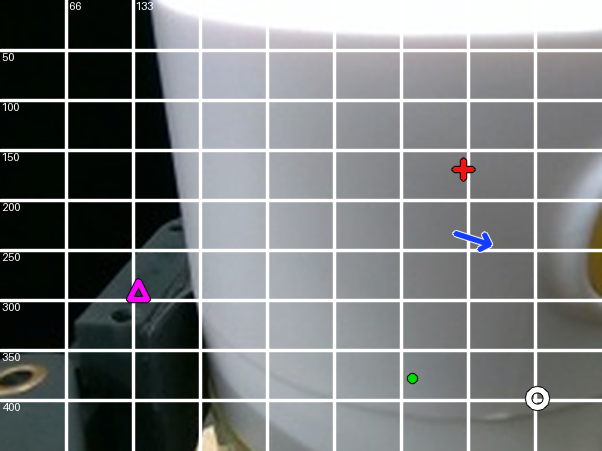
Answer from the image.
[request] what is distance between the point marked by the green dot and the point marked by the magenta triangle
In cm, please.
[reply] About 3.9 centimeters
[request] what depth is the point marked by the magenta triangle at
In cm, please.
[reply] About 8.1 centimeters
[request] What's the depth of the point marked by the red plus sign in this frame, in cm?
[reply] About 4.9 centimeters
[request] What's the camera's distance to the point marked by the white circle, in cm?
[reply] About 6.0 centimeters
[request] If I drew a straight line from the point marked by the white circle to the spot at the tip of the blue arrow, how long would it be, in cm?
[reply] About 1.9 centimeters
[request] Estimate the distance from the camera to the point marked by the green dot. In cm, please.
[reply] About 5.9 centimeters
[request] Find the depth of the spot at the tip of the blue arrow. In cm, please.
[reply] About 5.1 centimeters
